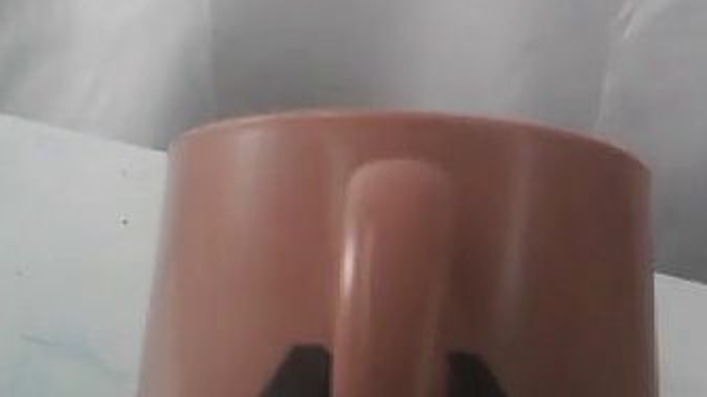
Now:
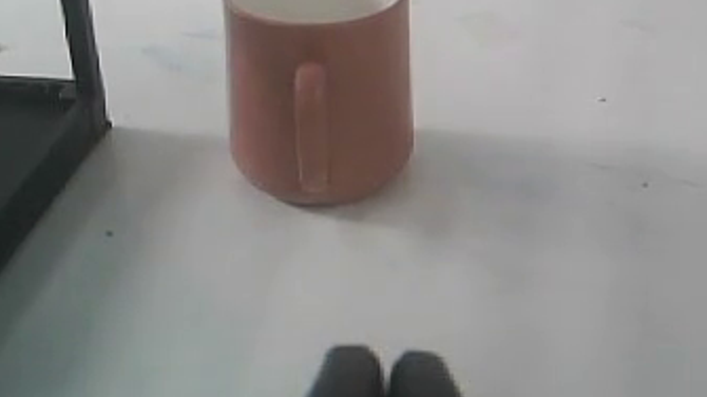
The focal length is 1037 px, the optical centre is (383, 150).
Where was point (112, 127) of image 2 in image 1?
out of view
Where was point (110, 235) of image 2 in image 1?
out of view
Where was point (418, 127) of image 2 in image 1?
out of view
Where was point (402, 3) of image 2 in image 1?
out of view
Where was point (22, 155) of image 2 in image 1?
out of view
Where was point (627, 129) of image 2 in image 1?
out of view
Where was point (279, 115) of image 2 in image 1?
out of view
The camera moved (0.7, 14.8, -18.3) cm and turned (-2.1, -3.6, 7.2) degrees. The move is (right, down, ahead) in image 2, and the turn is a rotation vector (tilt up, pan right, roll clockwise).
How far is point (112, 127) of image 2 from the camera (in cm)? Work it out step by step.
Same point in image 1: out of view, so can't triangulate
Depth ≈ 53.4 cm
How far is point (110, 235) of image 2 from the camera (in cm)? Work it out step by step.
Same point in image 1: out of view, so can't triangulate
Depth ≈ 45.1 cm
